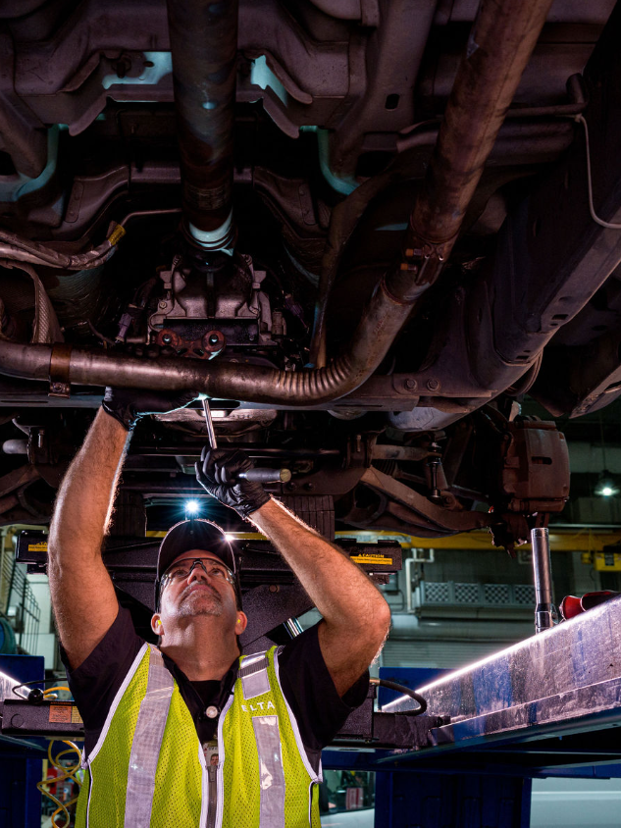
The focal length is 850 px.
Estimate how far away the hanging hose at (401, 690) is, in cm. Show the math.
Opposite edges: (370, 683), (426, 709)
True size ~ 20.9 cm
Apparent size = sqrt((426 - 370)**2 + (709 - 683)**2) = 62 px
Depth = focal length * true size / apparent size = 850 * 20.9 / 62 = 286.5 cm
